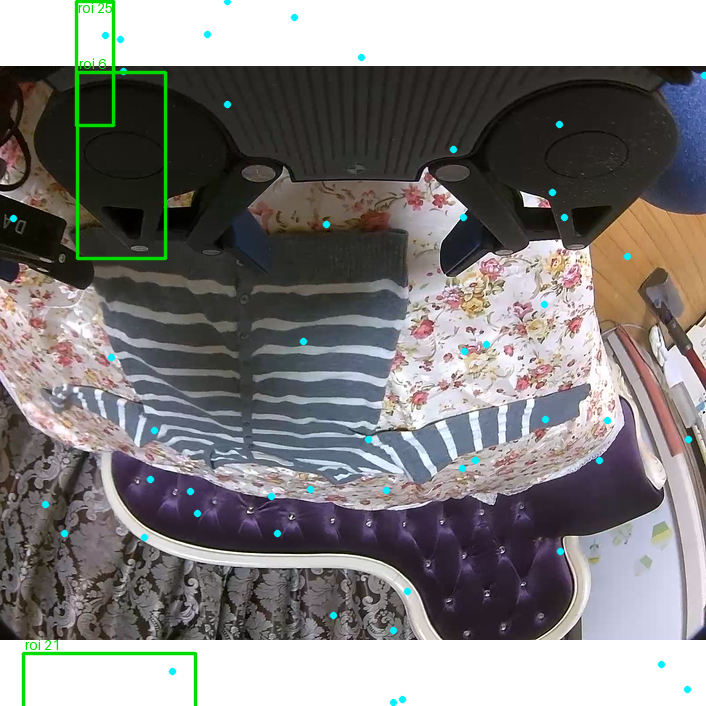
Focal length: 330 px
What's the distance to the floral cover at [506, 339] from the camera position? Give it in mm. Roughly 330 mm.
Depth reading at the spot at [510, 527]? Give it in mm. Around 695 mm.
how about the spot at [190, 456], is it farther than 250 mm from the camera Yep
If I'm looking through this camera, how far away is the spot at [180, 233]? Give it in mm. It's roughly 87 mm from the lens.
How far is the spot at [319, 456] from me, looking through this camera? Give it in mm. Its depth is about 460 mm.
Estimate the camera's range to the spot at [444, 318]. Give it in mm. The depth is 304 mm.
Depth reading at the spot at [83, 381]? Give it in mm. The depth is 376 mm.
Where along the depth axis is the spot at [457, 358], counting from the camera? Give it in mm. 349 mm or so.
